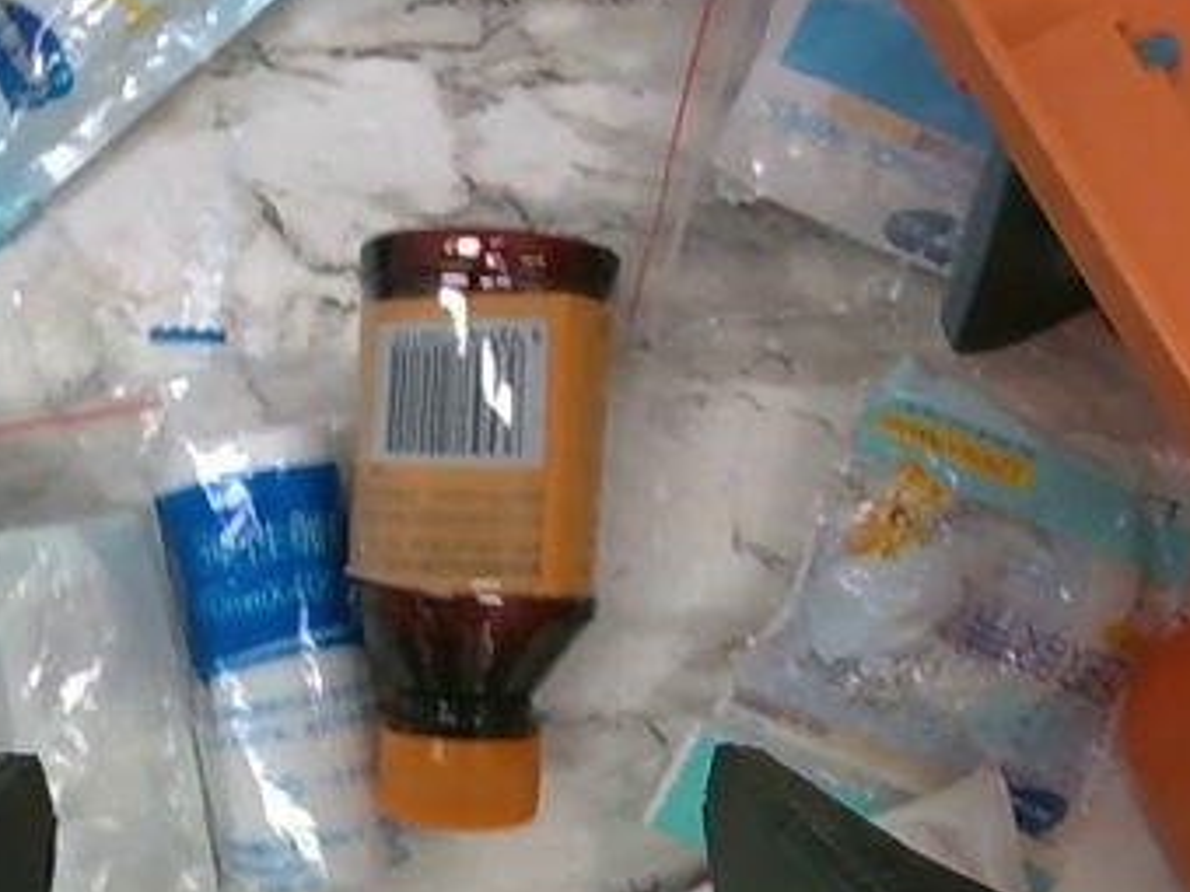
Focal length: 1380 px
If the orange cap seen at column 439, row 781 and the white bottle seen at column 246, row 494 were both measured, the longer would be the white bottle.
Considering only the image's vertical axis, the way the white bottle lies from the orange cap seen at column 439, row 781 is up.
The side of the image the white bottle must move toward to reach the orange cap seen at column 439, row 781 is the right.
